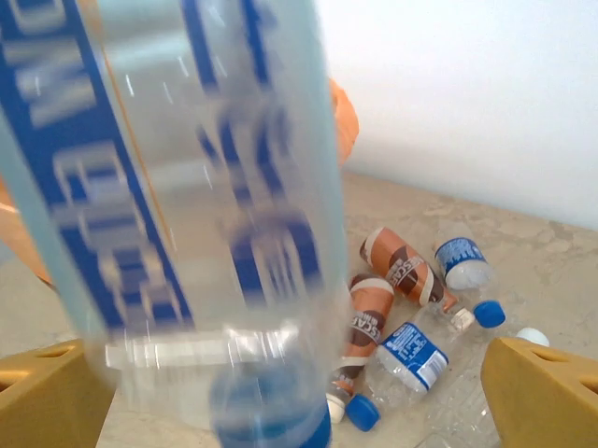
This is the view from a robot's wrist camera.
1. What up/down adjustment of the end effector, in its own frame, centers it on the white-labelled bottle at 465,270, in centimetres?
18.7 down
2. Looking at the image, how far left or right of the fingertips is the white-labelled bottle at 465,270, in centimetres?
20.6 right
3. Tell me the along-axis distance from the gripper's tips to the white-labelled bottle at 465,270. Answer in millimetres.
315
